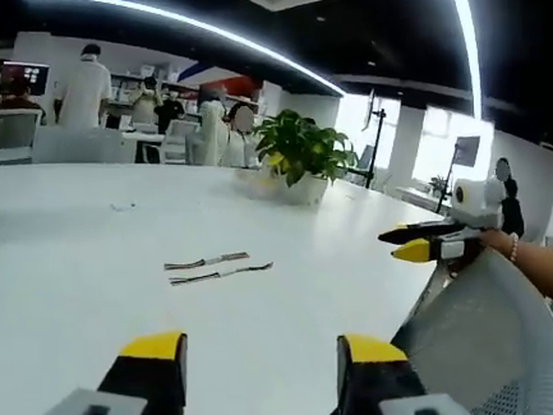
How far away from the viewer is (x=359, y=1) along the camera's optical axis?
2.438 metres

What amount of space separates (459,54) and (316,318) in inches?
168.21

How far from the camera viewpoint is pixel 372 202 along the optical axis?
1.417 meters

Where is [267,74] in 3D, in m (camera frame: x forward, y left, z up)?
(6.313, 0.203, 3.399)

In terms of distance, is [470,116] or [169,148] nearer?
[169,148]

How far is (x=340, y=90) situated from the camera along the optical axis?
19.201 ft

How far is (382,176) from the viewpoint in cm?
531.5

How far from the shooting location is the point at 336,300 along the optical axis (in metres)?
0.395

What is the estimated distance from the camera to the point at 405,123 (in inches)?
201.89

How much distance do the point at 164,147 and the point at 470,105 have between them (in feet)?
18.294

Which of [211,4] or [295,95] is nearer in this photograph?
[211,4]

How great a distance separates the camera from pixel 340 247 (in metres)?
0.636

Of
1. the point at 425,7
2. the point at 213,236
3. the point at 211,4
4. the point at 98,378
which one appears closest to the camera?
the point at 98,378

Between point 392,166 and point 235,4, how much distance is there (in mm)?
4260

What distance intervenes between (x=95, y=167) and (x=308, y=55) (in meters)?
5.041

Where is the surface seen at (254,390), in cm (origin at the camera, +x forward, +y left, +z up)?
(20.7, 1.8, -16.8)

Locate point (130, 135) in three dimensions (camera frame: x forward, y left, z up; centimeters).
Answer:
(288.5, 177.8, 88.9)

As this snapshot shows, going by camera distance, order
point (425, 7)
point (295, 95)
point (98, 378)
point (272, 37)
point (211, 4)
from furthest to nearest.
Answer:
point (295, 95) → point (272, 37) → point (211, 4) → point (425, 7) → point (98, 378)

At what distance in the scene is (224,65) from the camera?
236.27 inches

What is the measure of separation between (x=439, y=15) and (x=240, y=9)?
2.780 m

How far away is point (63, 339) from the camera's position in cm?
18.3

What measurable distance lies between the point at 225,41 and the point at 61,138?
4.907 m

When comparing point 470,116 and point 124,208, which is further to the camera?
point 470,116
